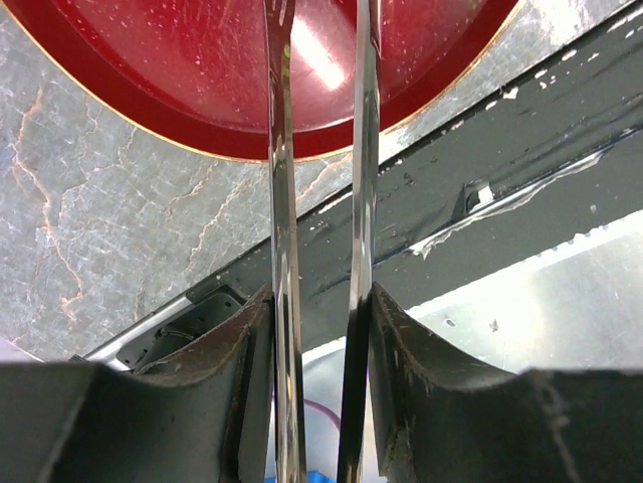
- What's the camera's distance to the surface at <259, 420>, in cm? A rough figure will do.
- ~10 centimeters.
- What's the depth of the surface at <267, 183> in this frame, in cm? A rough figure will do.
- ~29 centimeters.
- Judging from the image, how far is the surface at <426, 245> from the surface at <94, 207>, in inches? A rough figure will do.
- ~11 inches.
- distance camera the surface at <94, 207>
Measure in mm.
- ~329 millimeters.
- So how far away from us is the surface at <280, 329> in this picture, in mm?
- ~128 millimeters.
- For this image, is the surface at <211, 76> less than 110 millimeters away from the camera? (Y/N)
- N.
